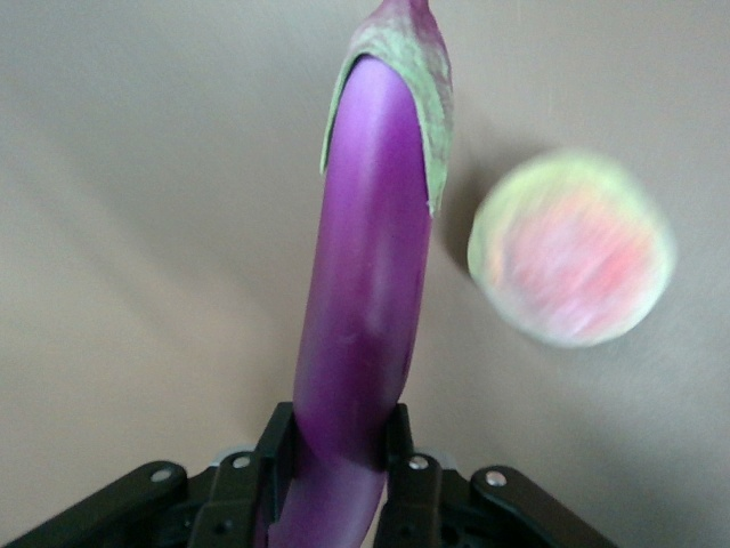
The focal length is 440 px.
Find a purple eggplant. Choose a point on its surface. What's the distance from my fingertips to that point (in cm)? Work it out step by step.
Where the fingertips would meet: pixel (340, 446), depth ~ 16.4 cm
Purple eggplant: pixel (386, 153), depth ~ 11.7 cm
Forward = object depth - fingertip depth = 11.7 - 16.4 = -4.7 cm
Right of the fingertips ~ 1.5 cm
Down from the fingertips ~ -9.5 cm
Total distance = sqrt(forward**2 + right**2 + down**2) = sqrt((-4.7)**2 + 1.5**2 + (-9.5)**2) = 10.7 cm
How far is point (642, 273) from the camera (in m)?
0.145
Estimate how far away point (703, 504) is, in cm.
21.8
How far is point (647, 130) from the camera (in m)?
0.194
